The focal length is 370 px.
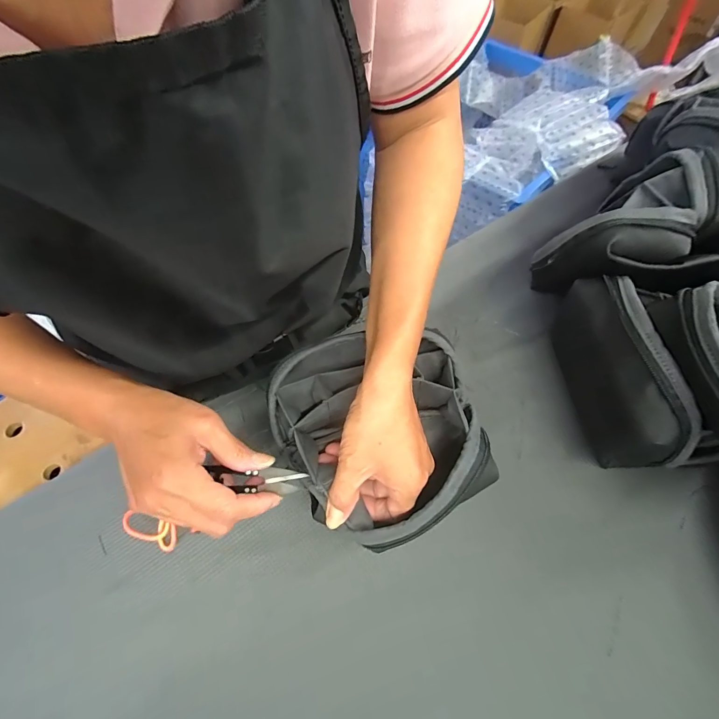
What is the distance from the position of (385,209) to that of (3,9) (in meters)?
0.207

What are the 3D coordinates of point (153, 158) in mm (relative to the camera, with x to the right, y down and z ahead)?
(-64, -62, 114)

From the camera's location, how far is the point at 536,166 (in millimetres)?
1226

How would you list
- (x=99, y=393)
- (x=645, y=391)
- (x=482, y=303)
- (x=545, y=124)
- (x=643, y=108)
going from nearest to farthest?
(x=99, y=393)
(x=645, y=391)
(x=482, y=303)
(x=545, y=124)
(x=643, y=108)

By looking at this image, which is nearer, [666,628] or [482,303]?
[666,628]

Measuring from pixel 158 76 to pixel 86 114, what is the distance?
0.022 meters

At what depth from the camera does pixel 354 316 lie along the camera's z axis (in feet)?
1.357

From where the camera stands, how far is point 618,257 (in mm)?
312

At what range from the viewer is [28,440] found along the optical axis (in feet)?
1.962

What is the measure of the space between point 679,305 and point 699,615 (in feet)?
0.816

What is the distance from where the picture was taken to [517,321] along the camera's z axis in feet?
1.443

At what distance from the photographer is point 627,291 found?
0.993 ft

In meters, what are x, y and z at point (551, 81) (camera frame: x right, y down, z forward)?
(0.871, -1.259, 1.657)

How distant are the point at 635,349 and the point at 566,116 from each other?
1.267m

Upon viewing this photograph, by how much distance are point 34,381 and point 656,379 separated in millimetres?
433

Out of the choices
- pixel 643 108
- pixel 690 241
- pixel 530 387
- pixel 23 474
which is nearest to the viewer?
pixel 690 241

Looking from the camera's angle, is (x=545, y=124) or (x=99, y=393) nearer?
(x=99, y=393)

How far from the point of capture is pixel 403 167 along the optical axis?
0.880 ft

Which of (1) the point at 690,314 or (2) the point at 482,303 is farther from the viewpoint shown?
(2) the point at 482,303

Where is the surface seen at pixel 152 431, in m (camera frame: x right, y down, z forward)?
(-0.131, 0.046, 0.232)

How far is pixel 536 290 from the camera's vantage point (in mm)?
450

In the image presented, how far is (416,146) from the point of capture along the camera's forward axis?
264mm

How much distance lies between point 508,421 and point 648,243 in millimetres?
196
